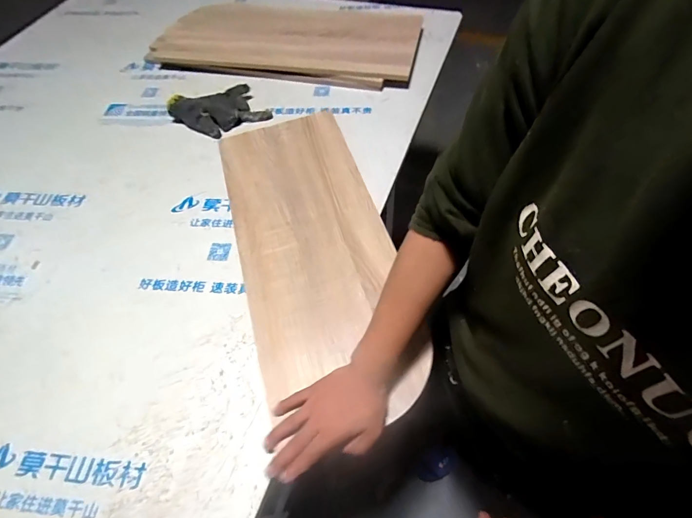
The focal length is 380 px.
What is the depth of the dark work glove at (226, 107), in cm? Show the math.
Edges: (179, 123), (267, 109)
Actual size ~ 18.6 cm
Size in the image = sqrt((267 - 179)**2 + (123 - 109)**2) = 89 px
Distance from the camera = focal length * actual size / size in the image = 380 * 18.6 / 89 = 79.4 cm
